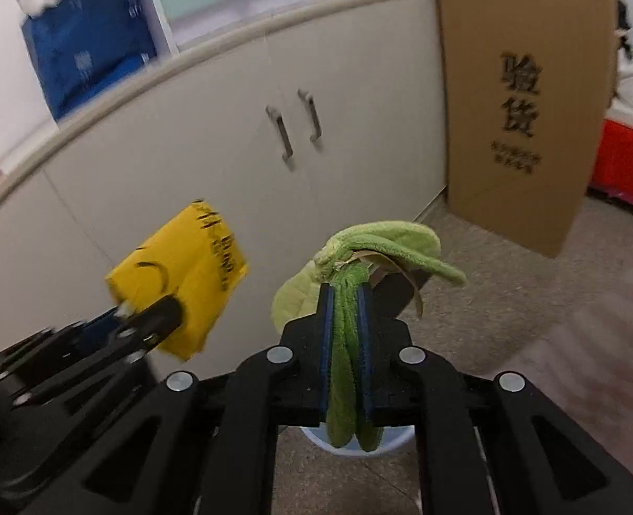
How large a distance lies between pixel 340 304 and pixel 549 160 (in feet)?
2.706

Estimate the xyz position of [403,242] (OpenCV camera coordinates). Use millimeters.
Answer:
(37, -6, 136)

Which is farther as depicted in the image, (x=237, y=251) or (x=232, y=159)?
(x=232, y=159)

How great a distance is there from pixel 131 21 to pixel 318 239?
23.21 inches

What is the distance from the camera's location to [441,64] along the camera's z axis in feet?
2.323

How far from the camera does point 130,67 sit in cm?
41.0

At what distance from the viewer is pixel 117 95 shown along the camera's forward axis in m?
0.313

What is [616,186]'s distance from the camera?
76.6 centimetres

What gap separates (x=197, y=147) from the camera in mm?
428

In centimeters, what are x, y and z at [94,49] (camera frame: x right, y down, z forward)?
(-37.6, -31.2, 34.8)

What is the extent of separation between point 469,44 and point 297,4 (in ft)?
1.395

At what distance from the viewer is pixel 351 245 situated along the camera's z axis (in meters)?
0.128

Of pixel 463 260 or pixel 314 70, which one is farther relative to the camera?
pixel 463 260

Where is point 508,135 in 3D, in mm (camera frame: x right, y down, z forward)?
(501, -307, 691)

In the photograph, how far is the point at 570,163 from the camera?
0.597 m

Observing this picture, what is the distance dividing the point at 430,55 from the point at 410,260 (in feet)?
2.540

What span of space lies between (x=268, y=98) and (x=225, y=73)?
8.8 cm

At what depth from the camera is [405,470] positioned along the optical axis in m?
0.600

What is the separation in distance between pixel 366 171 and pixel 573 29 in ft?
1.923

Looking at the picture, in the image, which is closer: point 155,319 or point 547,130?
point 155,319

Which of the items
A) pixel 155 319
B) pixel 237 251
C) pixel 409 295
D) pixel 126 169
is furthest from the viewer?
pixel 409 295

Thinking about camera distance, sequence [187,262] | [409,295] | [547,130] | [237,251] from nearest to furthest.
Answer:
1. [187,262]
2. [237,251]
3. [547,130]
4. [409,295]

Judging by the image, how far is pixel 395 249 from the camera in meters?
0.130
